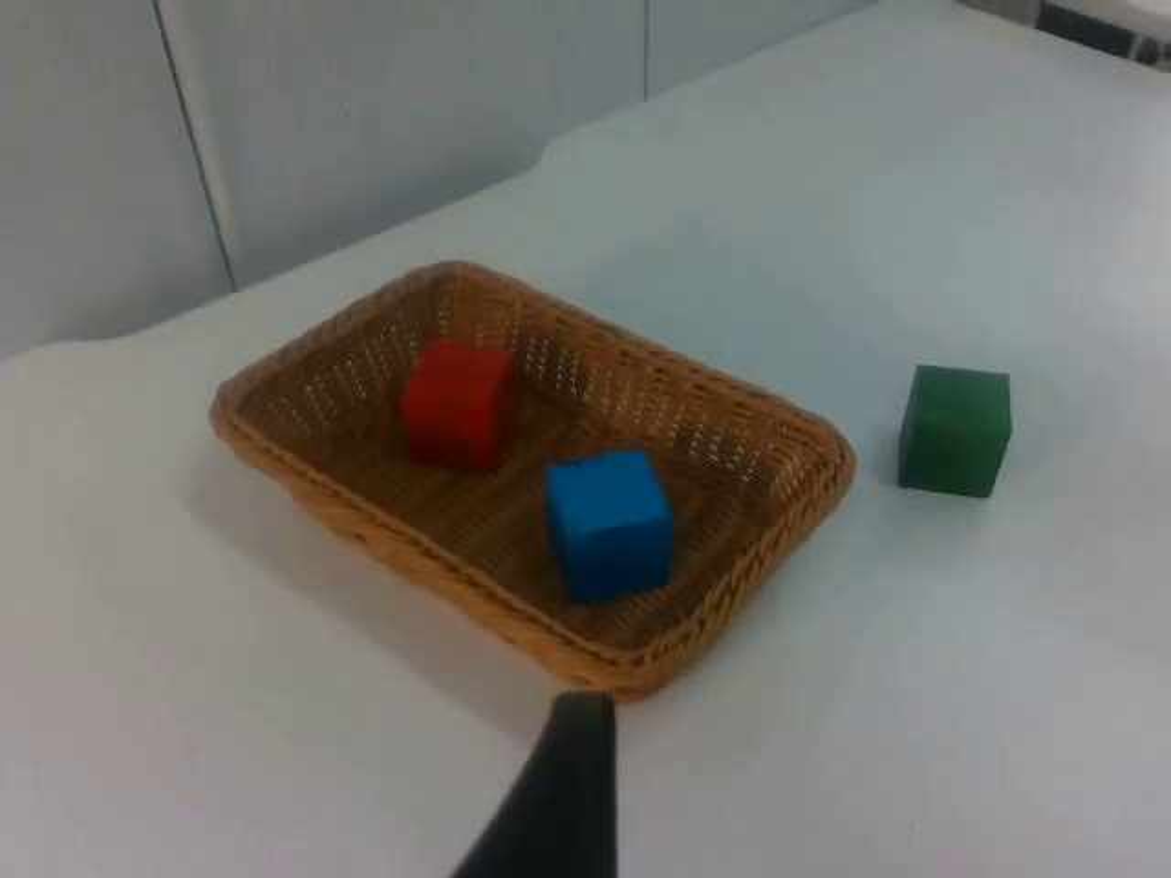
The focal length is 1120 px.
If a detector's box for the red cube at pixel (461, 394) landed squarely on the green cube at pixel (957, 421), is the box displaced to the left or right of where it belongs?
1) left
2) right
2) right

Working up from the photo's lower edge, would the blue cube at pixel (612, 529) be met later than the red cube at pixel (461, 394)?
1) yes
2) no
2) no

Suppose a toy car drives from the green cube at pixel (957, 421) straight to the photo's left side. Does it have to cross the middle of the photo?
1) yes
2) no
1) yes

